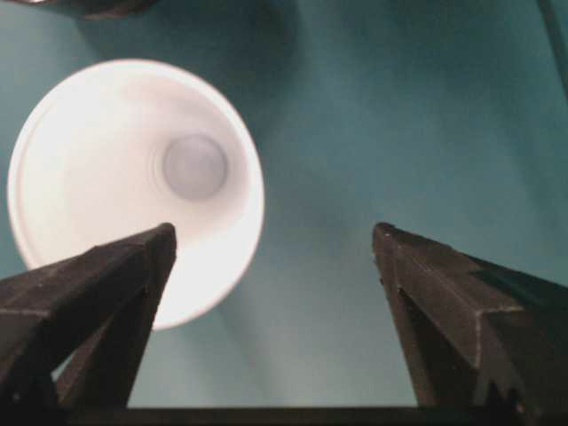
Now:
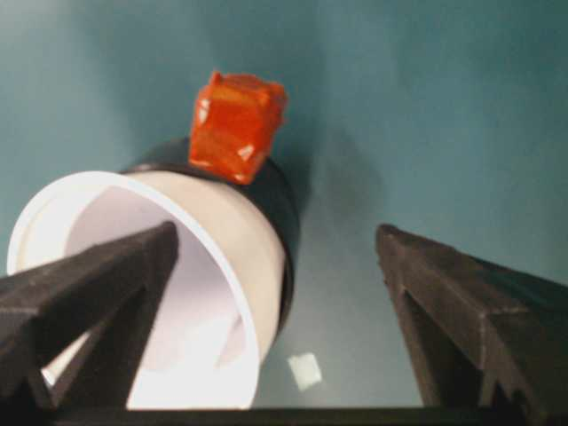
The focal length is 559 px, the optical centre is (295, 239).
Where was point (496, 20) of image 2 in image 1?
out of view
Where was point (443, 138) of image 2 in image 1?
out of view
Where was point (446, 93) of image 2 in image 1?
out of view
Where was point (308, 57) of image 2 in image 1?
out of view
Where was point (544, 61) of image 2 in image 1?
out of view
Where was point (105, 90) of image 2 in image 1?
out of view
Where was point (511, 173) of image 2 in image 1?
out of view
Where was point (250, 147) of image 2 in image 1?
out of view
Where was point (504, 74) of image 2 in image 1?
out of view
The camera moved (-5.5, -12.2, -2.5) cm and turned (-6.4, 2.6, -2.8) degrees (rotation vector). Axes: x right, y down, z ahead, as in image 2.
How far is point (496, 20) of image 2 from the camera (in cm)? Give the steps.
In image 1: out of view, so can't triangulate
Estimated depth ≈ 19.6 cm
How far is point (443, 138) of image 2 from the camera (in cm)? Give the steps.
In image 1: out of view, so can't triangulate
Estimated depth ≈ 21.2 cm
